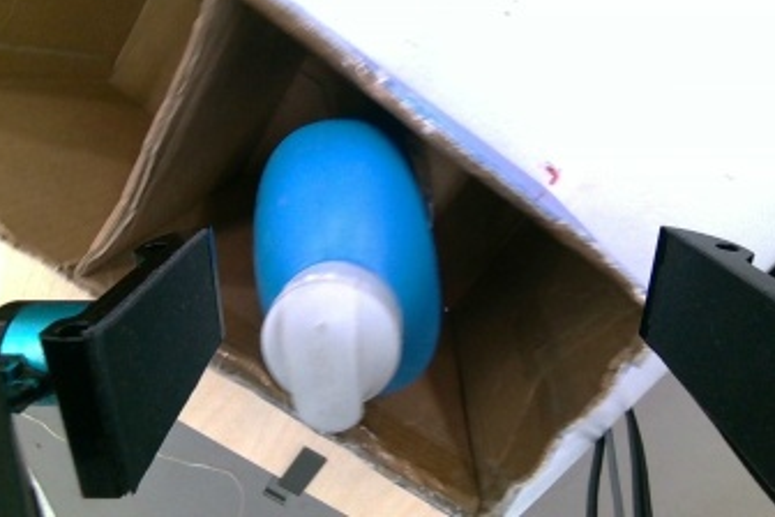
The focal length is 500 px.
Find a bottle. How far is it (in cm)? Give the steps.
Position in the image: (347, 241)
Opposite edges: (333, 122), (360, 418)
Apparent span = √((360 − 333)² + (418 − 122)²) = 297 px
Real span ≈ 8.4 cm
Distance from the camera = focal length × real span ÷ apparent span = 500 × 8.4 ÷ 297 = 14.1 cm
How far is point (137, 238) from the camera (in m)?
0.177
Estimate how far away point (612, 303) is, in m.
0.168
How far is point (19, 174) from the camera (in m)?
0.175
